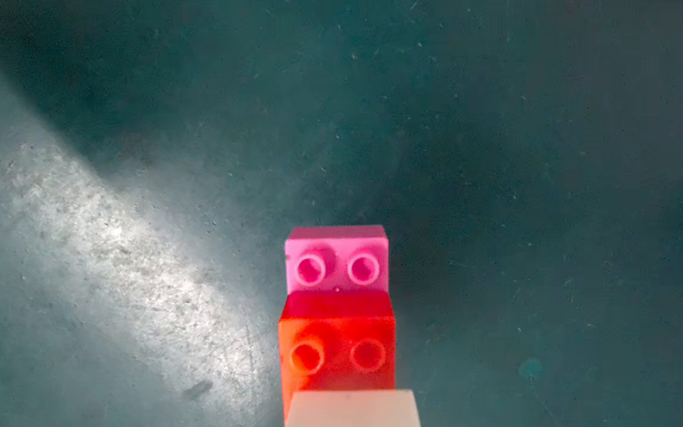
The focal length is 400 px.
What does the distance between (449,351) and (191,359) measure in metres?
0.154

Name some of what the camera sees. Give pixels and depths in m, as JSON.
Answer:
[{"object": "cream brick", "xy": [349, 424], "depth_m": 0.087}, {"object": "red brick", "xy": [337, 351], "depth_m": 0.105}]

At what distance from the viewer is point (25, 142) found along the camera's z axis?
0.694 ft

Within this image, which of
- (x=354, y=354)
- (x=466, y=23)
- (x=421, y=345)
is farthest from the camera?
(x=421, y=345)

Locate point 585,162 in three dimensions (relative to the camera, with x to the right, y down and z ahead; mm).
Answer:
(134, -25, 225)

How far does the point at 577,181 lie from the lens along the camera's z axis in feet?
0.743

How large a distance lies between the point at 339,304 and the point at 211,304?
14.0cm

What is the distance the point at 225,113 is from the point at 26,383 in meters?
0.190

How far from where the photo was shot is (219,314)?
0.750ft

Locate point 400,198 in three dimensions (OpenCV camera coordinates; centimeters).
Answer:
(3.3, -0.7, 22.4)

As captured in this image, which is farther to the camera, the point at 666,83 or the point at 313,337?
the point at 666,83

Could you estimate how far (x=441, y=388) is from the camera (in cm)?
24.1

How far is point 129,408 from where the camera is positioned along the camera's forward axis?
23.4cm

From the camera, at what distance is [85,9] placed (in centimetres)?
20.5

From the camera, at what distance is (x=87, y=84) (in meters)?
0.209

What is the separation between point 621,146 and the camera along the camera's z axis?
0.224 meters

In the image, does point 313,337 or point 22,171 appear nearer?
point 313,337

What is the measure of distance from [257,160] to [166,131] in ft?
0.159
